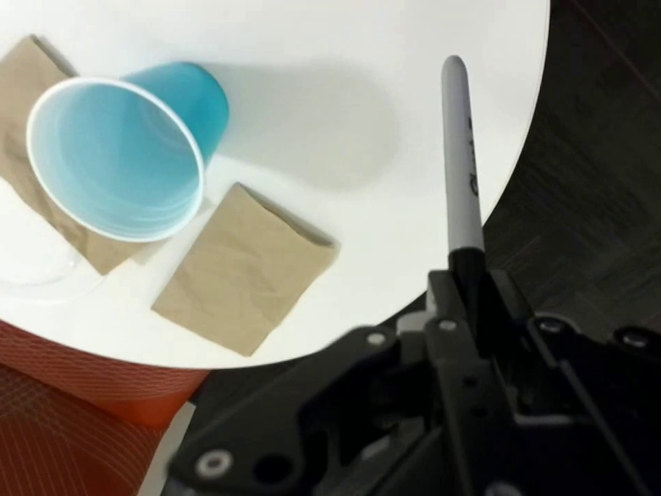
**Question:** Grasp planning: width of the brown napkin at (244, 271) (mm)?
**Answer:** Around 107 mm, I'd say.

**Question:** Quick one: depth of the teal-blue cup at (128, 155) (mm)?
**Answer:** It's about 342 mm away.

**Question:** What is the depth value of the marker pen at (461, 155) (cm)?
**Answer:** The marker pen at (461, 155) sits about 18.4 cm away.

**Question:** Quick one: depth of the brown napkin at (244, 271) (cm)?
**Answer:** I'd estimate 45.6 cm.

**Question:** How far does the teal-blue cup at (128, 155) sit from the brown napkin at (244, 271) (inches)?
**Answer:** It comes to 5.9 in.

